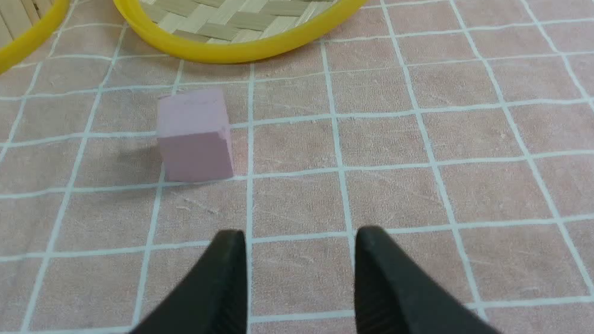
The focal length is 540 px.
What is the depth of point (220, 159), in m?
0.277
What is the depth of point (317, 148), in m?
0.297
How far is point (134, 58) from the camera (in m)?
0.377
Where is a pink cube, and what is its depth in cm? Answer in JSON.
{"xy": [194, 134], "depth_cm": 26.5}
